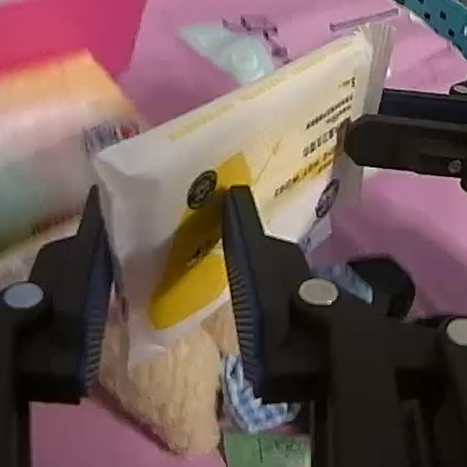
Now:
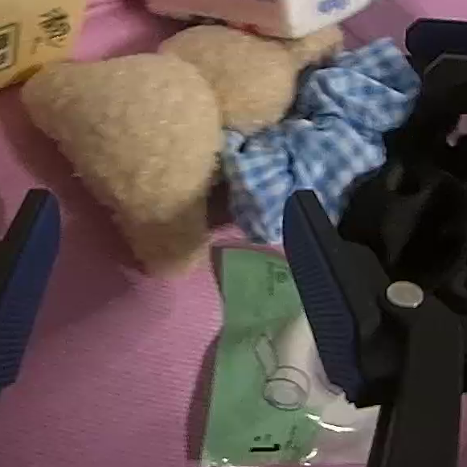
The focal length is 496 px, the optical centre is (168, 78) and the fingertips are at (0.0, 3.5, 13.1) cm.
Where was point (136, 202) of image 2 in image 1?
[166, 422]
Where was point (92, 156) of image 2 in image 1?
[133, 398]
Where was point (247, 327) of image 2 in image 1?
out of view
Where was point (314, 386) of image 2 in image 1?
out of view
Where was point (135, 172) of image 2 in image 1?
[164, 405]
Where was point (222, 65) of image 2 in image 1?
[215, 314]
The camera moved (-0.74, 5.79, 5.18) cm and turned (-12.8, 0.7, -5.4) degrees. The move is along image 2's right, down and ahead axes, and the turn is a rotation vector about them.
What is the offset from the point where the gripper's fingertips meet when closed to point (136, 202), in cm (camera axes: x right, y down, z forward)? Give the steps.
Match in image 1: (166, 422)
Lens distortion: too large to triangulate
Estimated depth: about 13.0 cm
Right of the camera = (x - centre x) * depth / focal length = (136 - 168) * 13.0 / 496 = -0.8 cm
Down from the camera = (y - centre y) * depth / focal length = (202 - 78) * 13.0 / 496 = 3.2 cm
From the fingertips = (right, down, depth) - fingertips = (-0.8, 3.2, 13.0) - (0.0, 3.5, 13.1) = (-0.8, -0.3, -0.1) cm
Would closing now pinch that exact spot? yes
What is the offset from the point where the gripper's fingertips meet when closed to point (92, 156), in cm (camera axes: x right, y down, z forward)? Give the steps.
Match in image 1: (133, 398)
Lens distortion: too large to triangulate
Estimated depth: about 13.1 cm
Right of the camera = (x - centre x) * depth / focal length = (92 - 168) * 13.1 / 496 = -2.0 cm
Down from the camera = (y - centre y) * depth / focal length = (156 - 78) * 13.1 / 496 = 2.1 cm
From the fingertips = (right, down, depth) - fingertips = (-2.0, 2.1, 13.1) - (0.0, 3.5, 13.1) = (-2.0, -1.4, 0.0) cm
Would closing now pinch that exact spot? maybe
